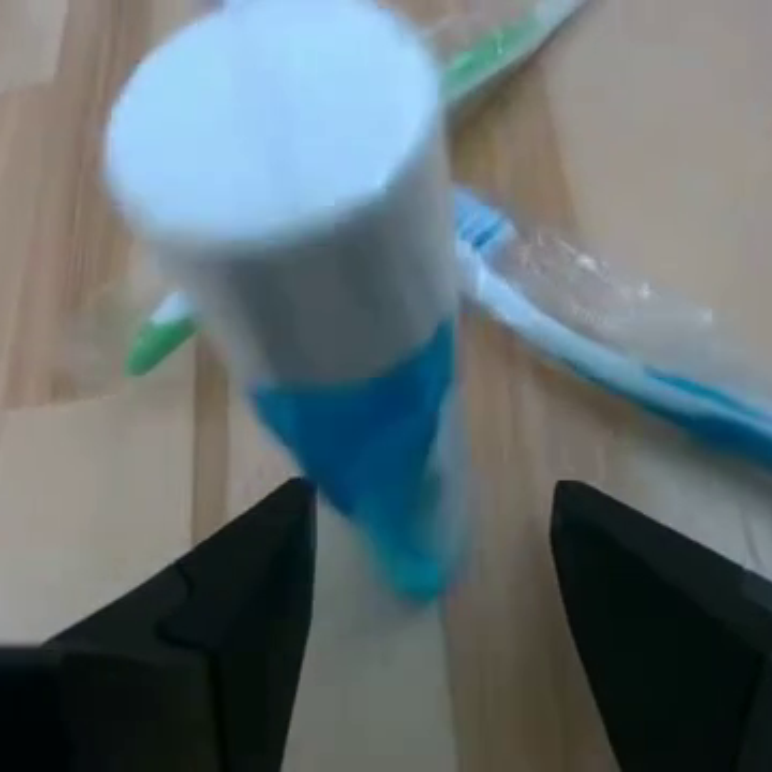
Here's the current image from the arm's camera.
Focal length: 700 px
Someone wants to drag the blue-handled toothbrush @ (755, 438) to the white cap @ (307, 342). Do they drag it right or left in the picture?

left

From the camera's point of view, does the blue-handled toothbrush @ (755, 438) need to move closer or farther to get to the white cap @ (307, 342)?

closer

